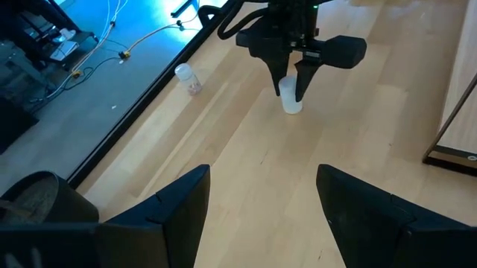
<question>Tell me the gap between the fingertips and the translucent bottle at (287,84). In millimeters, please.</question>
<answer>roughly 297 mm</answer>
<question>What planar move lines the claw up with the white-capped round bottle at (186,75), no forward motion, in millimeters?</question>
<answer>122 mm left, then 4 mm up</answer>
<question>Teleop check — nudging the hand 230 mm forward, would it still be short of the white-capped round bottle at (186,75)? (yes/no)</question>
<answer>yes</answer>
